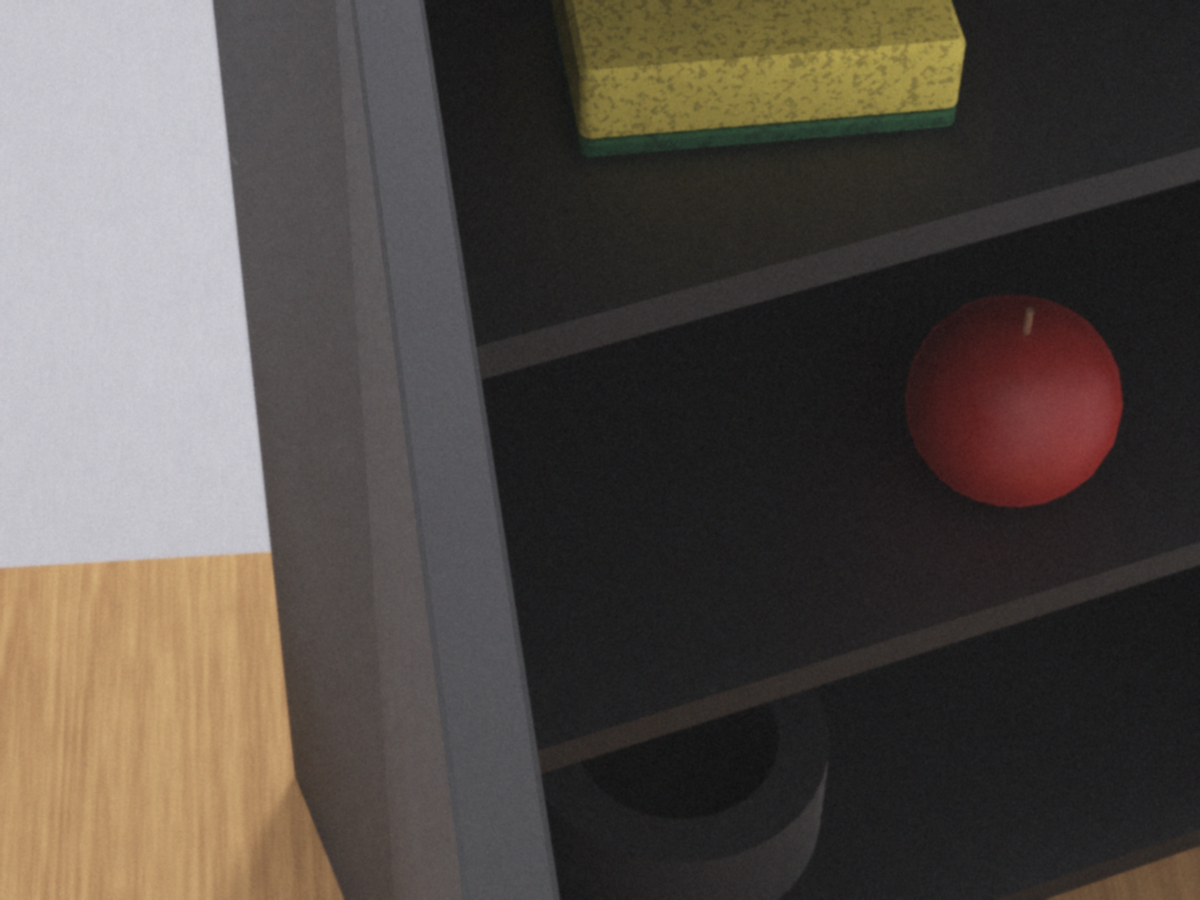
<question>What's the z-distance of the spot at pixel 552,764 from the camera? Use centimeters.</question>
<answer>~90.9 cm</answer>
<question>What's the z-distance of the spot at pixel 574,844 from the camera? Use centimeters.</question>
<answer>~105.8 cm</answer>
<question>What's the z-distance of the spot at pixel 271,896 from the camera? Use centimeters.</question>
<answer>~110.0 cm</answer>
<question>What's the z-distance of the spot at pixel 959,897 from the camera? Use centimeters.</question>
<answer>~109.0 cm</answer>
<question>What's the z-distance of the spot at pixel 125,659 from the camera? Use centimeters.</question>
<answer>~117.3 cm</answer>
